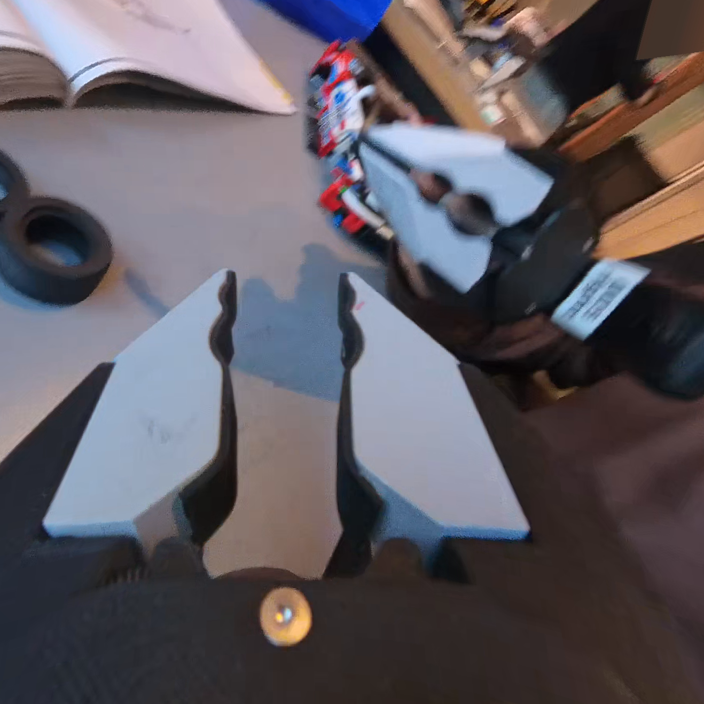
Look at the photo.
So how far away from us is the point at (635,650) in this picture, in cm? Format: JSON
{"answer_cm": 6.0}
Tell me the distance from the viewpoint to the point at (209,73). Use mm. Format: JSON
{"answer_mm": 325}
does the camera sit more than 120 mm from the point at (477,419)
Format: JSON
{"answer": false}
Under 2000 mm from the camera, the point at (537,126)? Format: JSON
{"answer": true}
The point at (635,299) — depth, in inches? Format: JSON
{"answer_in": 9.0}
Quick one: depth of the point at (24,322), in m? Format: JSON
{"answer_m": 0.155}
